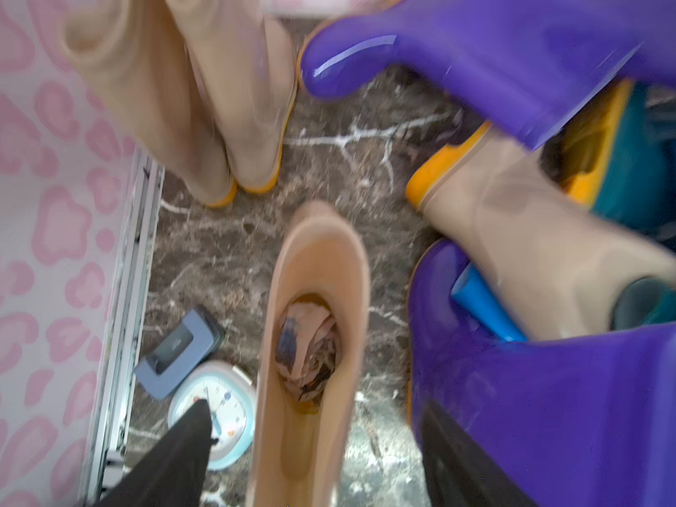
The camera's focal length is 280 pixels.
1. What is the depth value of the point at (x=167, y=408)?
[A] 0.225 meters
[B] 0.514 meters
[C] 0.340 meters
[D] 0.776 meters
C
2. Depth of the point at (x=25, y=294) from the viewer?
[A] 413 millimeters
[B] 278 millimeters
B
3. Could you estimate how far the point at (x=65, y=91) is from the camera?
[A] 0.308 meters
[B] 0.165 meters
A
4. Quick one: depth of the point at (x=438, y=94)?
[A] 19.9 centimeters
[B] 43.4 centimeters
B
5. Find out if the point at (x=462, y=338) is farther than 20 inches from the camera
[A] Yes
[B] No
B
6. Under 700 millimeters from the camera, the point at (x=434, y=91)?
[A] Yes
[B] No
A
